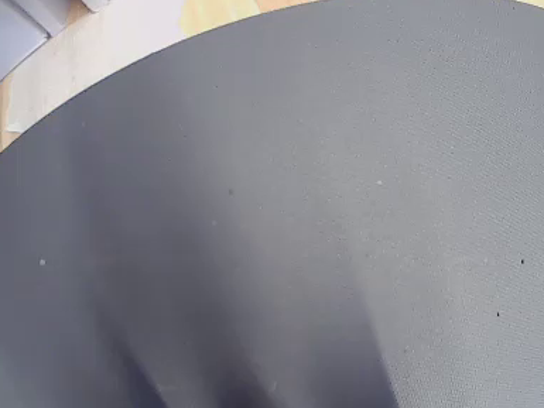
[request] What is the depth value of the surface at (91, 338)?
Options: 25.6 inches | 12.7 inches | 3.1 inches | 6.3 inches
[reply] 3.1 inches
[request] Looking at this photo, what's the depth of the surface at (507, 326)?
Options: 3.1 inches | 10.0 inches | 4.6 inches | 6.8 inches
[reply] 3.1 inches
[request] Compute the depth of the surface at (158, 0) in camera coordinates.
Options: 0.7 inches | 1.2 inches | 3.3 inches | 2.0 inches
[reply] 3.3 inches
